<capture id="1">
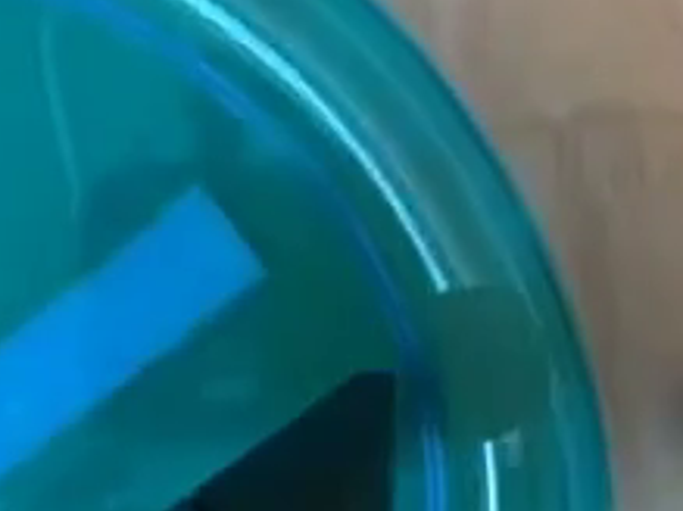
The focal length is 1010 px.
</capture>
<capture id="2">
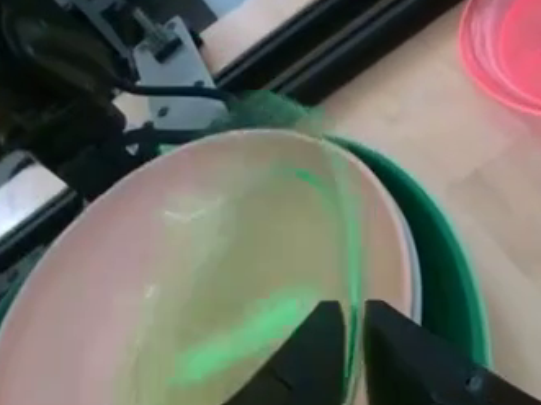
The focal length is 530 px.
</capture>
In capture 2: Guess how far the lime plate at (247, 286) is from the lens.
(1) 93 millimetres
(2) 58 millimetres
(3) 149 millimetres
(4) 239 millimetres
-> 4
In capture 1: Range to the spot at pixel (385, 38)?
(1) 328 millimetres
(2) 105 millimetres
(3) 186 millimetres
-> 2
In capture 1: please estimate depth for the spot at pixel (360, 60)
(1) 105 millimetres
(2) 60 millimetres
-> 1
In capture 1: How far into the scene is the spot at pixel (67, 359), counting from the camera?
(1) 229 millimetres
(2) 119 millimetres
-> 2
